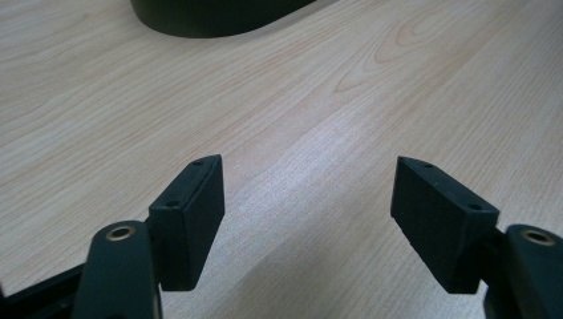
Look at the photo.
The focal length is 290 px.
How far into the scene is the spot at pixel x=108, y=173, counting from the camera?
15 centimeters.

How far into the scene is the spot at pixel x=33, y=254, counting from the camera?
13 centimeters.

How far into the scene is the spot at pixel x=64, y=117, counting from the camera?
18 centimeters.

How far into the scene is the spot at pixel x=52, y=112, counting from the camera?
18 centimeters.

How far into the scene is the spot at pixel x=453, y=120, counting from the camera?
17 centimeters.

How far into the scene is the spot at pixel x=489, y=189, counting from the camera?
14 centimeters.

